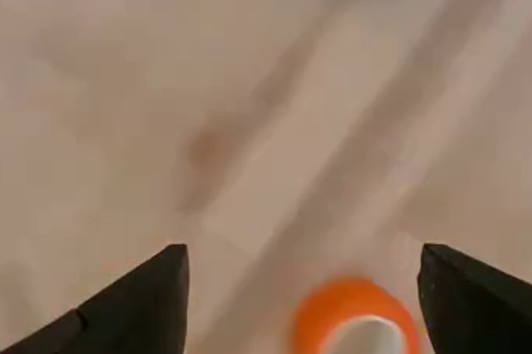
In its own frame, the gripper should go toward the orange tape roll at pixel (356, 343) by 4cm to the right and 11cm down.
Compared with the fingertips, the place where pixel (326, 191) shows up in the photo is higher.
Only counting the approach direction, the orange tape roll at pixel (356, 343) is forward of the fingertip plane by 11cm.
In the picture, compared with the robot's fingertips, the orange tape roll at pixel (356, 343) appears lower.
